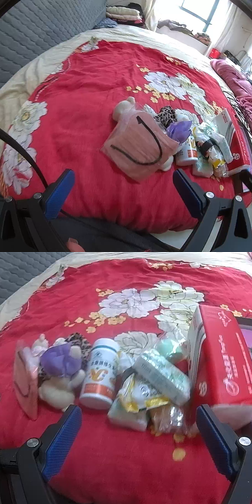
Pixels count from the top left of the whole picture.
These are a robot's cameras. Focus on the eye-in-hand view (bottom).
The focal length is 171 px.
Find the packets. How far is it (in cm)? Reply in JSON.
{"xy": [160, 376], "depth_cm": 19.5}
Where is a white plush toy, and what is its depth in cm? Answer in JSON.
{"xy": [57, 390], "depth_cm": 23.0}
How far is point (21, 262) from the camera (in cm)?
62.5
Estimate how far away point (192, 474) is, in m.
0.169
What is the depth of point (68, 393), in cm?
23.8
